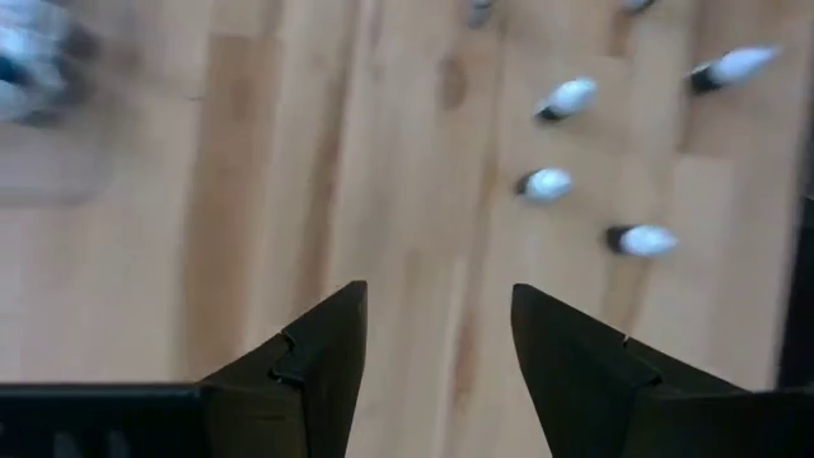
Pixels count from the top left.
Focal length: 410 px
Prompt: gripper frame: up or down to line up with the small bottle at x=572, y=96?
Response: Up

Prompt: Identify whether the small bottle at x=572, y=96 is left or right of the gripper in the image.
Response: Right

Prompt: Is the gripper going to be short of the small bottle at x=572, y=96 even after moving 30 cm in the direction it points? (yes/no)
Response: No

